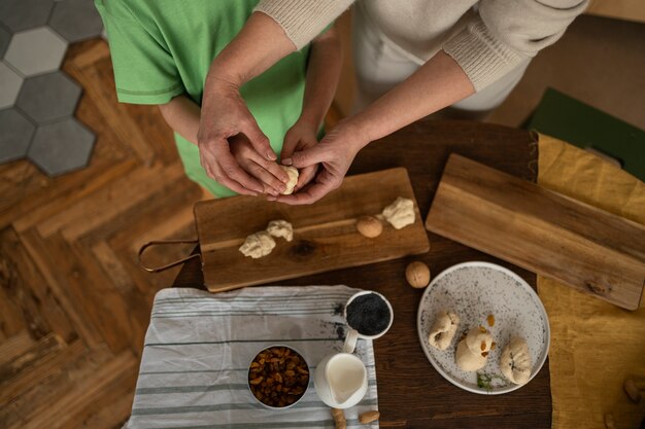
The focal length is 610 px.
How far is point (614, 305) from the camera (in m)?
1.033
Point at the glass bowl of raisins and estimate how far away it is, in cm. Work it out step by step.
Pixel: (278, 377)
Endpoints: (274, 408), (282, 346)
Size in the image = sqrt((282 - 274)**2 + (408 - 346)**2) = 63 px
Physical size ~ 9.7 cm
Depth = focal length * physical size / size in the image = 610 * 9.7 / 63 = 93.9 cm
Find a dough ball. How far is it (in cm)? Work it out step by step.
Pixel: (516, 361)
Endpoints: (514, 336), (517, 384)
Size in the image = sqrt((517 - 514)**2 + (384 - 336)**2) = 48 px
Physical size ~ 7.4 cm
Depth = focal length * physical size / size in the image = 610 * 7.4 / 48 = 94.0 cm
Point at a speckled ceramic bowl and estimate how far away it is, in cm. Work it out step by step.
Pixel: (475, 311)
Endpoints: (433, 280), (542, 364)
Size in the image = sqrt((542 - 433)**2 + (364 - 280)**2) = 138 px
Physical size ~ 22.9 cm
Depth = focal length * physical size / size in the image = 610 * 22.9 / 138 = 101.2 cm
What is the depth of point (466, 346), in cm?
96.6
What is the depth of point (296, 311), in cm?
100.1
